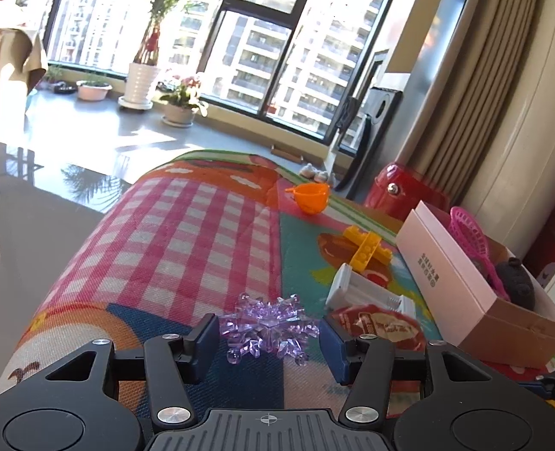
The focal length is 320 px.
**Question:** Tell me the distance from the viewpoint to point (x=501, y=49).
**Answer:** 2.9 feet

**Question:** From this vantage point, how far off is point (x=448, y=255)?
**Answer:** 1.0 feet

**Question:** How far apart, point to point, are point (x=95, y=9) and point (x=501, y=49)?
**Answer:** 11.2 feet

